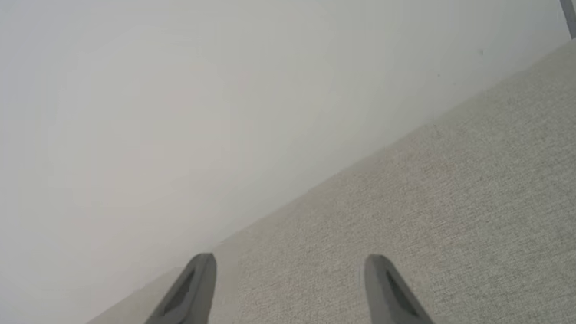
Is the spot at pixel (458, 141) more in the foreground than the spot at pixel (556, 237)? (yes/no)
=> No.
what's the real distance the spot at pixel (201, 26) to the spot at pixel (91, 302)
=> 67.7cm.
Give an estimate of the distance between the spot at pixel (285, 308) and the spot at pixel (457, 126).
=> 21.2cm.
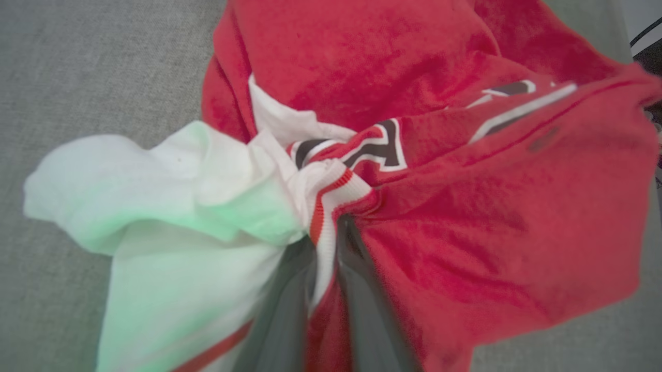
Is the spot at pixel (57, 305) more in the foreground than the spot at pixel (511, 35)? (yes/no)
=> Yes.
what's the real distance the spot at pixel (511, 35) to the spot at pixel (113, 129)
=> 19.3cm.
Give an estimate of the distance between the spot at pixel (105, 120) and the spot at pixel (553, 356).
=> 20.2cm.
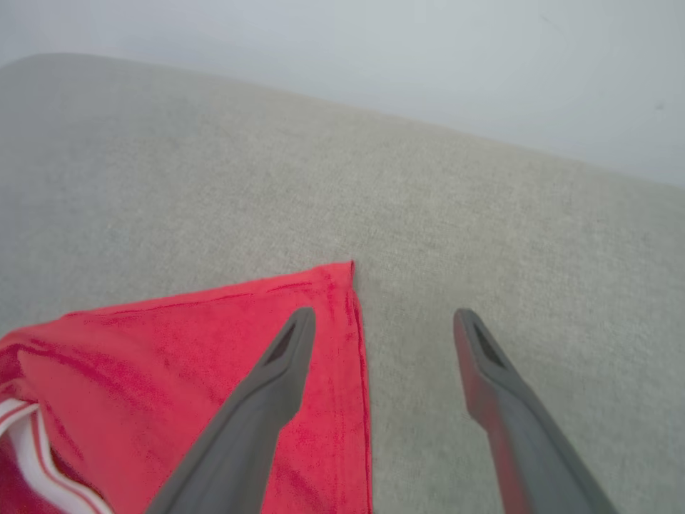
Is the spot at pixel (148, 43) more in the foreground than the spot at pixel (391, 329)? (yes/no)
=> No.
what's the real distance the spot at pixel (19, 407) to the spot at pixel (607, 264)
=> 39.2cm.
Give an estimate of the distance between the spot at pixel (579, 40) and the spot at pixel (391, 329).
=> 35.7cm.
